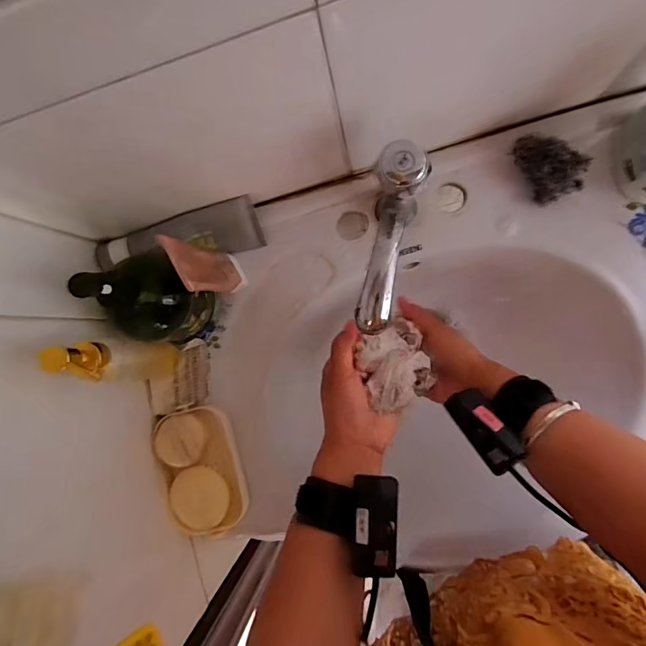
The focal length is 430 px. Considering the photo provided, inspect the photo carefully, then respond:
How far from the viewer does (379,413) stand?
0.389 m

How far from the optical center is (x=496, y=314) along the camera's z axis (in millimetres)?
527

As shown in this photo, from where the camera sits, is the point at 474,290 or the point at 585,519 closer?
the point at 585,519

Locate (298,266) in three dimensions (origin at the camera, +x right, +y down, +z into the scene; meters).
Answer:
(-0.026, -0.062, 0.471)

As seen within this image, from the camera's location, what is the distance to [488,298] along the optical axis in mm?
529

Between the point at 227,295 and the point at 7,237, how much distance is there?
199 mm

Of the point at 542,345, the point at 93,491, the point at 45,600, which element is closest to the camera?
the point at 45,600

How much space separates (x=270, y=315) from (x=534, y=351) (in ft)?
1.006

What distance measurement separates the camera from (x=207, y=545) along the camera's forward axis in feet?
1.786

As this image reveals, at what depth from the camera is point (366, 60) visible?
381 mm

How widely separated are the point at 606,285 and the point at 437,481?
0.972 ft

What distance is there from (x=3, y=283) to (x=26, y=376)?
0.081m

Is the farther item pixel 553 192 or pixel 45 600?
pixel 553 192

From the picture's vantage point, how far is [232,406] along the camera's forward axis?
0.478 m

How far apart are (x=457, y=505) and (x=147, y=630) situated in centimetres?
40.8

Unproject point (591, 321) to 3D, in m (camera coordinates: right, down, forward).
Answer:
(0.284, -0.001, 0.456)

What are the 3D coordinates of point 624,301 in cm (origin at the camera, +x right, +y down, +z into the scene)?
(30.3, -2.2, 43.5)

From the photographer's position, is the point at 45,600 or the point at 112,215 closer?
the point at 45,600

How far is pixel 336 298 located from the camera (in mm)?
470

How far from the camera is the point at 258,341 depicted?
0.478 meters

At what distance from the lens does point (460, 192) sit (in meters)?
0.447

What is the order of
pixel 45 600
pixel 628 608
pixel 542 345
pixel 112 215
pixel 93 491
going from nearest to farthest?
pixel 45 600 → pixel 628 608 → pixel 93 491 → pixel 112 215 → pixel 542 345

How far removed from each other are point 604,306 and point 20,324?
1.779 ft
